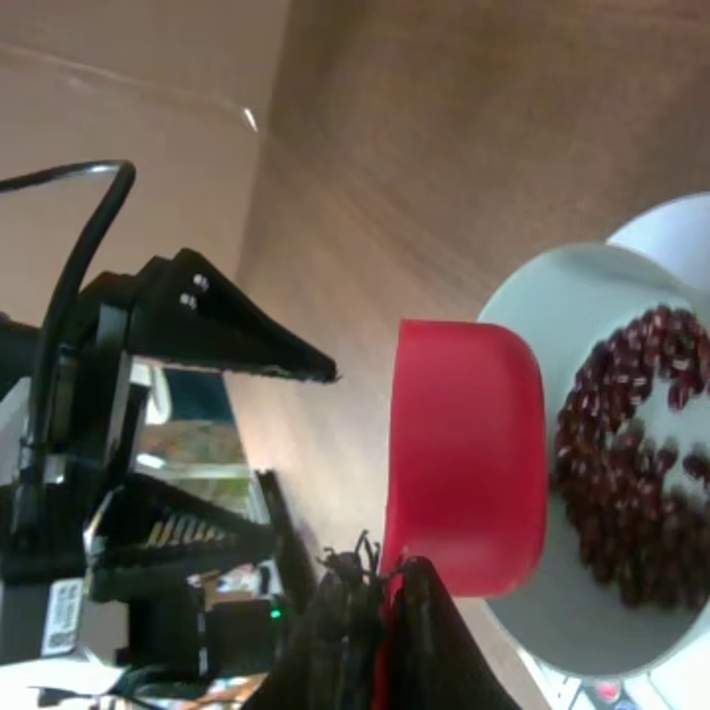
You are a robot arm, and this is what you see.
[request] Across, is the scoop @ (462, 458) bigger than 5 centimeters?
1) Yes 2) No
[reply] 2)
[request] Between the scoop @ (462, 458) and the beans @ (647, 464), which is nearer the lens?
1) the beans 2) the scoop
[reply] 2)
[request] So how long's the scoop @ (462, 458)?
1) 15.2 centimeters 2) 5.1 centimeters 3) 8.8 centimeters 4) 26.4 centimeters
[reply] 2)
